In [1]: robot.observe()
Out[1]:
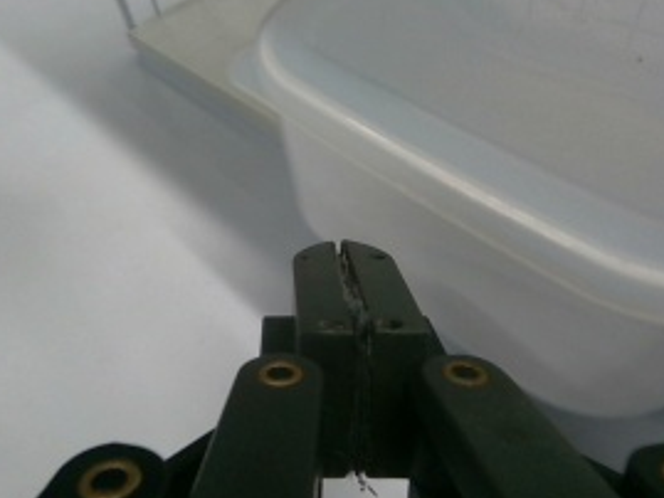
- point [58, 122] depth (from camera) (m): 0.25
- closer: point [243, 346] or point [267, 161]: point [243, 346]
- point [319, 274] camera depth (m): 0.10
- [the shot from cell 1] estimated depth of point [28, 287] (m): 0.19
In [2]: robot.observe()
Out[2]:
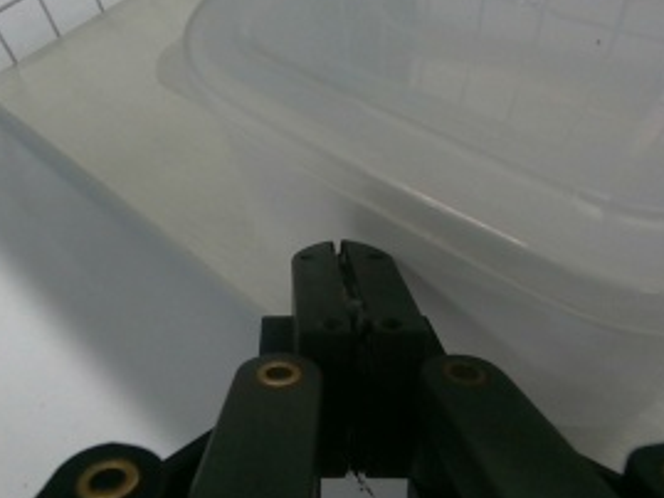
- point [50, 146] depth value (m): 0.20
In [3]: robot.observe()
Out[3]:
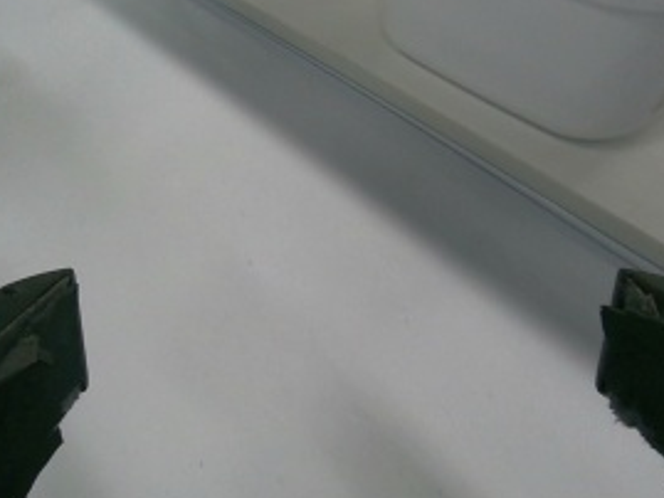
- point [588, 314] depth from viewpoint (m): 0.18
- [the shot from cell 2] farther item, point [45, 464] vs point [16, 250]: point [16, 250]
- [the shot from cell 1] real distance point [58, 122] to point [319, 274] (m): 0.21
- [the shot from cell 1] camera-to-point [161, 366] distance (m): 0.17
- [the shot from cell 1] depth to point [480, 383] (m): 0.07
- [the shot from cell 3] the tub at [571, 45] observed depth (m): 0.17
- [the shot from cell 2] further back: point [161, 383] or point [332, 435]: point [161, 383]
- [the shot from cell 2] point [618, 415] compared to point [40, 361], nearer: point [618, 415]
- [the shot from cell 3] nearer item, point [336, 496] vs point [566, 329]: point [336, 496]
